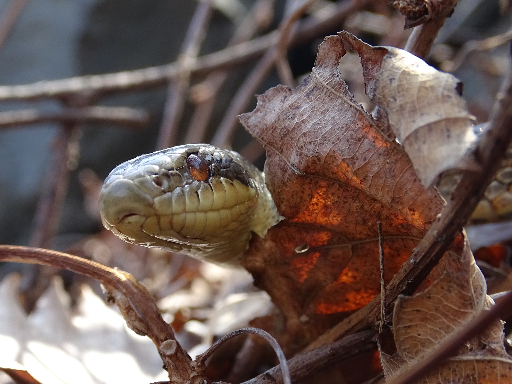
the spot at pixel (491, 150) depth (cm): 7.4
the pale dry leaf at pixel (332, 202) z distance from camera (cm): 10.1
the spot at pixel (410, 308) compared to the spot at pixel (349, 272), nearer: spot at pixel (410, 308)
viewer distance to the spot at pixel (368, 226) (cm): 10.0
